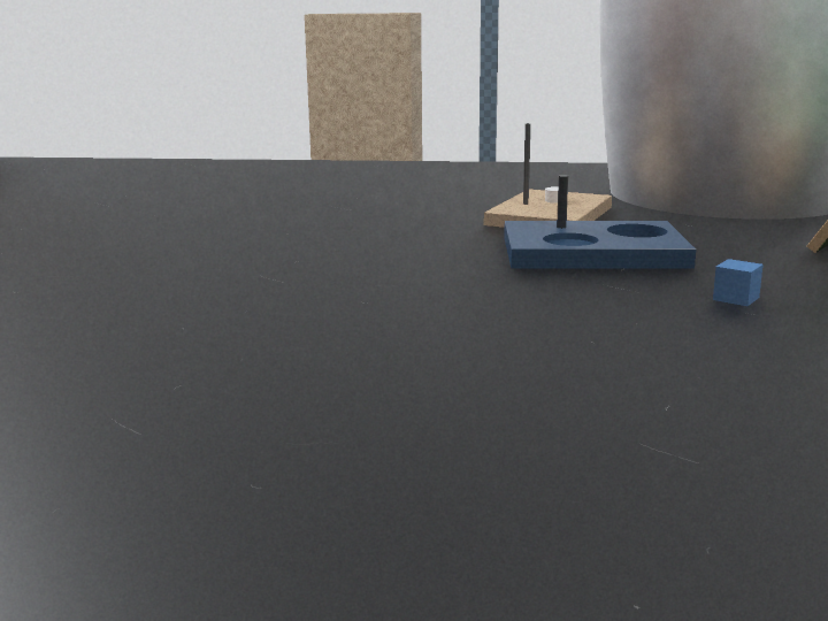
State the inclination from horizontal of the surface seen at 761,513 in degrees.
0
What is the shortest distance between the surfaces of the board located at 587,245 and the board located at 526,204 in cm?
1.2
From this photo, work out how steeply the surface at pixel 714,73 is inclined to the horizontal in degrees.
85
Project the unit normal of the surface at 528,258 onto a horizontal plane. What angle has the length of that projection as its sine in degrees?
90
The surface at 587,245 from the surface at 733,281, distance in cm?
10.5
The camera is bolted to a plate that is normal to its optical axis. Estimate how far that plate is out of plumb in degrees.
18
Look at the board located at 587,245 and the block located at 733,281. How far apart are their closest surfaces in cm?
4.9
